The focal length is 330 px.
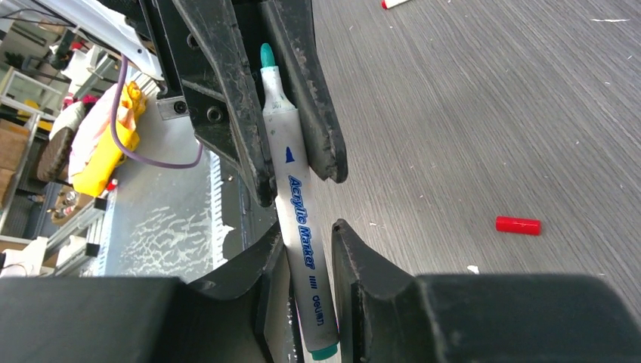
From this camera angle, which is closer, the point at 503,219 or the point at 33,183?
the point at 503,219

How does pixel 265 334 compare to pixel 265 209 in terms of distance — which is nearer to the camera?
pixel 265 334

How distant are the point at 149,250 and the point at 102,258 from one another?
192mm

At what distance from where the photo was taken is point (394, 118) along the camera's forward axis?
0.37 metres

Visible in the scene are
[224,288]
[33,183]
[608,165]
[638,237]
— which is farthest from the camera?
[33,183]

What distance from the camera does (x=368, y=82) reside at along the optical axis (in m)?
0.41

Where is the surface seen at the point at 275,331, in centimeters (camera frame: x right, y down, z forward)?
(-1.2, 4.1, 9.2)

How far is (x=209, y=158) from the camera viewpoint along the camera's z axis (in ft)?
1.88

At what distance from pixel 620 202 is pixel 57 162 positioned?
238.1 cm

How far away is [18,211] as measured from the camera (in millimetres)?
3424

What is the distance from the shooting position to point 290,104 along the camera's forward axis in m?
0.10

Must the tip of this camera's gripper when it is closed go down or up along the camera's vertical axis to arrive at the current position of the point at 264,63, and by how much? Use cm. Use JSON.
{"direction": "up", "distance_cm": 5.9}

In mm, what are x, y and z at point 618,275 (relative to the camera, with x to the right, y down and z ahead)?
(206, 61, 220)

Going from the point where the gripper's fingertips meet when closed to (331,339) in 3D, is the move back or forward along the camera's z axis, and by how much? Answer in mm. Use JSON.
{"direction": "back", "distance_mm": 35}

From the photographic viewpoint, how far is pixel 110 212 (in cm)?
74.6

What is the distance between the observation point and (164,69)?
146mm

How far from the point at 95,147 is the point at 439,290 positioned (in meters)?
0.92

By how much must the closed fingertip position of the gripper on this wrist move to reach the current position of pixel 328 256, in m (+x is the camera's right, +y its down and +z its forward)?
(0.016, 0.060, 0.211)

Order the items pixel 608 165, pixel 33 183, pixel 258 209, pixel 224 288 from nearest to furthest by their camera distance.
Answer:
pixel 224 288 → pixel 608 165 → pixel 258 209 → pixel 33 183

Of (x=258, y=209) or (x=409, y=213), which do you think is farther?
(x=258, y=209)

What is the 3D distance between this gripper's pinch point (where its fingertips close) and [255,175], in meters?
0.06

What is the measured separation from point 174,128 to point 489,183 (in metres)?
0.63

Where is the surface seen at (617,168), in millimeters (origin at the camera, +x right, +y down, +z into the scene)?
(222, -13, 239)

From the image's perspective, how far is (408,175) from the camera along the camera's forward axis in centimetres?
33.8

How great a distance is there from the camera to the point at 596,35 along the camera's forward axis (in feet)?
0.91

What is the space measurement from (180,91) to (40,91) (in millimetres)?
5187

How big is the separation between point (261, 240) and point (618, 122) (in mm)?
292
